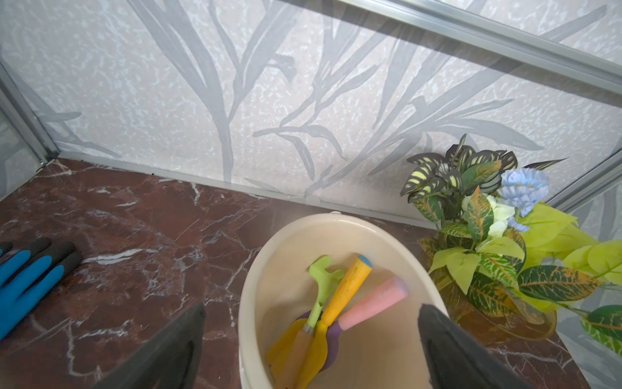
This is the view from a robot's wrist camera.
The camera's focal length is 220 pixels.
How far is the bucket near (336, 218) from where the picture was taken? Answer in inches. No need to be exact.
That's 11 inches.
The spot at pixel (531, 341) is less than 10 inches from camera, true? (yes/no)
No.
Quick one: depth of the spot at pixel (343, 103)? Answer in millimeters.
Close to 416 millimeters.
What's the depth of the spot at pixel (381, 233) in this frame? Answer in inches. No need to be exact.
Roughly 11 inches from the viewpoint.
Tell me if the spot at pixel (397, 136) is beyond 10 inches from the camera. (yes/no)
Yes.
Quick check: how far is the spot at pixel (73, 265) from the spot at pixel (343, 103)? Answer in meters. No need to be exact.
Estimated: 0.51 meters.
